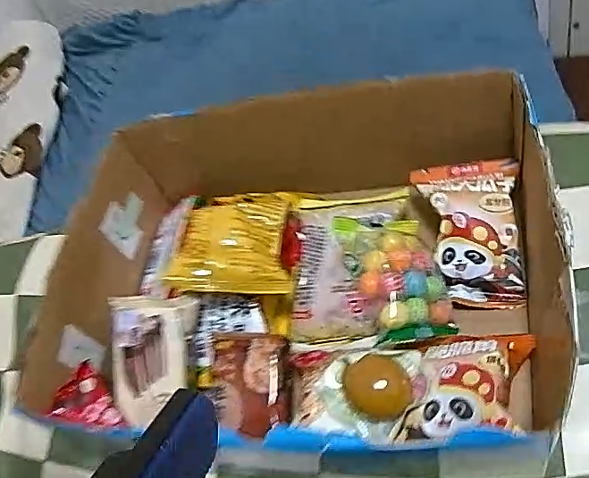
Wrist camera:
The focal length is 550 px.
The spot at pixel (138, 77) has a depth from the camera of 1419 mm.
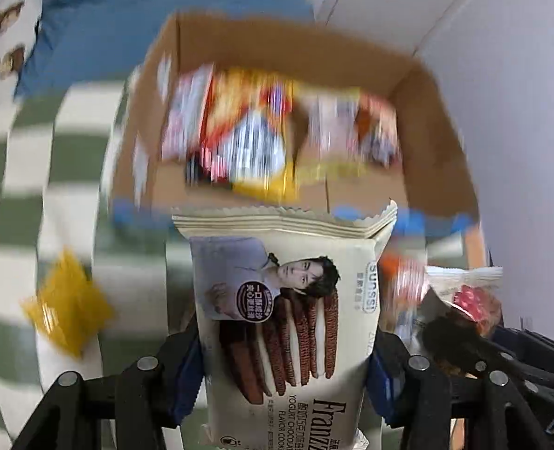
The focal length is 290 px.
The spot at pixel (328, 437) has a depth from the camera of 85 mm.
